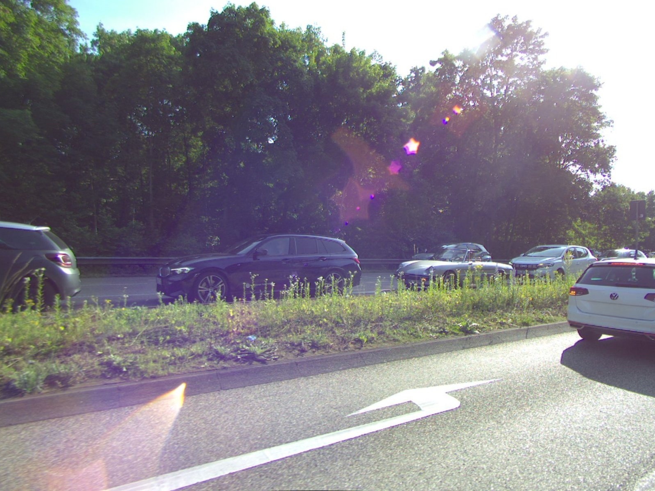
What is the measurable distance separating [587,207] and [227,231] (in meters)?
35.6

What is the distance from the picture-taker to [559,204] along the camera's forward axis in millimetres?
38850

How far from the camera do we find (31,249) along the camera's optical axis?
6.20m

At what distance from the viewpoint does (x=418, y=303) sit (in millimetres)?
7926

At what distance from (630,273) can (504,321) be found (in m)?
2.83

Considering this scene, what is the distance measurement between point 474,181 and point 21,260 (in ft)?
107

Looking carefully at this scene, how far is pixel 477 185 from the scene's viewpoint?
108 ft

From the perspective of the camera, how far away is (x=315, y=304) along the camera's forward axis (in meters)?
6.80

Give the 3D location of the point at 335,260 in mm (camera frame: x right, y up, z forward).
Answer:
(181, -326, 9263)

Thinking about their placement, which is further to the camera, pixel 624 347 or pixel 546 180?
pixel 546 180

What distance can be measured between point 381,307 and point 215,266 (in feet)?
10.8

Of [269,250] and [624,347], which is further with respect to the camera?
[269,250]

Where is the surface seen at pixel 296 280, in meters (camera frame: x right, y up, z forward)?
(-0.49, -0.54, 6.37)

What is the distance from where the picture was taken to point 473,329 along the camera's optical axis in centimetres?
707

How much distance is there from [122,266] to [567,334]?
1758 centimetres

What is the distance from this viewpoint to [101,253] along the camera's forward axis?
16374 millimetres

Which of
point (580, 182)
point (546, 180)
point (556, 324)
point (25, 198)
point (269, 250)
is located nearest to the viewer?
point (556, 324)

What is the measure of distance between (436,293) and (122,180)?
24500 mm

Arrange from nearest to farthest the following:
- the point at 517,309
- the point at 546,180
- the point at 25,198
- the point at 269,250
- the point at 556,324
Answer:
the point at 556,324 → the point at 517,309 → the point at 269,250 → the point at 25,198 → the point at 546,180

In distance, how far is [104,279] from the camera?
13071 millimetres

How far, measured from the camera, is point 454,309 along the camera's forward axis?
795cm

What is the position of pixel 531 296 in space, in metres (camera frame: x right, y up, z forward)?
(4.84, -1.17, 9.67)

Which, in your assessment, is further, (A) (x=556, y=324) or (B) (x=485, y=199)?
(B) (x=485, y=199)
